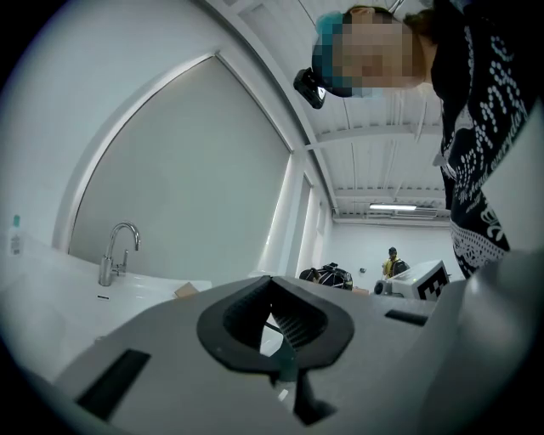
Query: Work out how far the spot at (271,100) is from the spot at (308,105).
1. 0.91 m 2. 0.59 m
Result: 2. 0.59 m
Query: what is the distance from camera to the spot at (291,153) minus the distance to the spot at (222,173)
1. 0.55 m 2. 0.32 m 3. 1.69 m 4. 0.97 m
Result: 4. 0.97 m
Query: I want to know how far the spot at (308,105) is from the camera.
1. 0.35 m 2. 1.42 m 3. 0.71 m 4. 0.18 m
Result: 2. 1.42 m
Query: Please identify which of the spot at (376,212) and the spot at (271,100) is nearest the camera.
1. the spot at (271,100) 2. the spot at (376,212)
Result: 1. the spot at (271,100)
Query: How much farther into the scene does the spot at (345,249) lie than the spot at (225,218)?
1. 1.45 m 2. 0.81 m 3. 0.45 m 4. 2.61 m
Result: 4. 2.61 m
